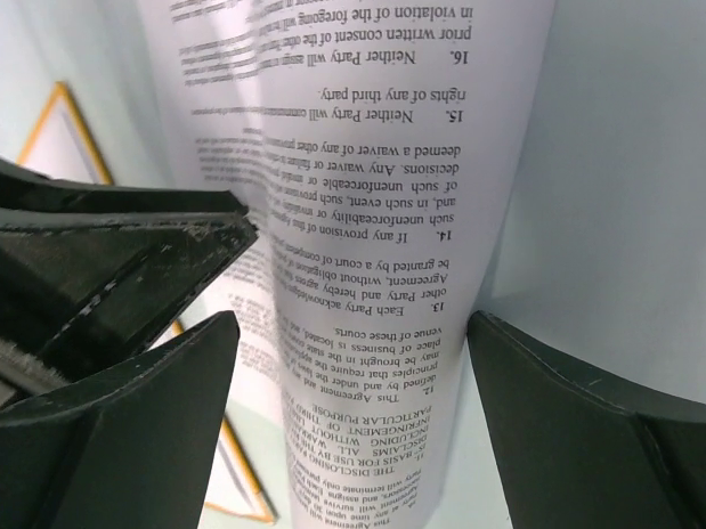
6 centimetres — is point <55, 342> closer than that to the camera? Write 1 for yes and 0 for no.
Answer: 0
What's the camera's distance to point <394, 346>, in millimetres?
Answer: 137 millimetres
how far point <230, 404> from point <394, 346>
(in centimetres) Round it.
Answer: 19 centimetres
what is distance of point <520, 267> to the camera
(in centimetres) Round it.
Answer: 13 centimetres
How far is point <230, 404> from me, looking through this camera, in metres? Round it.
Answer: 0.28 metres
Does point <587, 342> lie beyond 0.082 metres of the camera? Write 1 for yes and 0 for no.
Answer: 1
